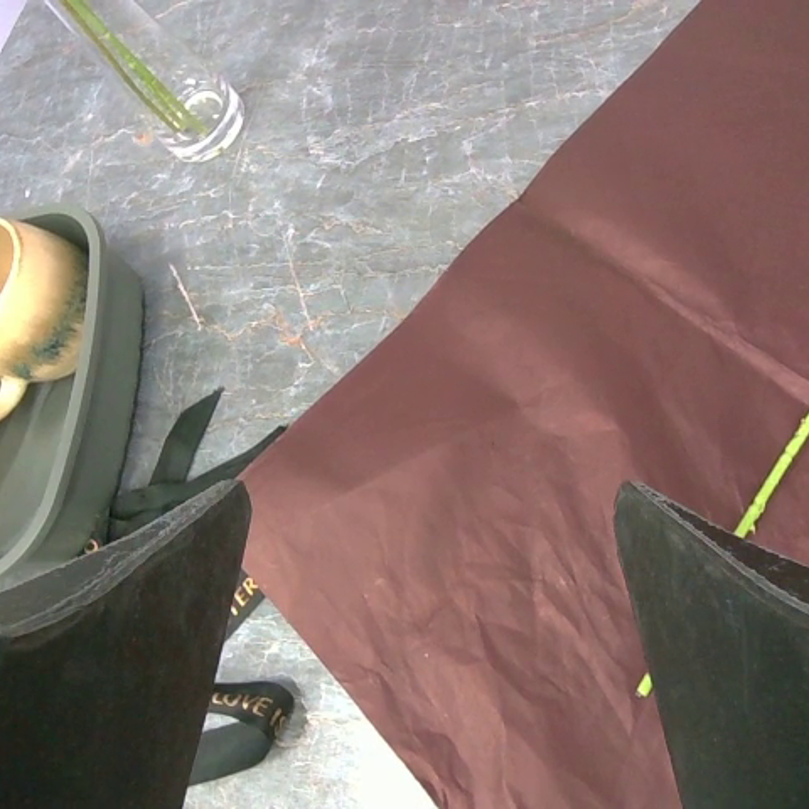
How far away from the fingertips is the black ribbon located at column 230, row 749? [cm] Close to 26.8 cm.
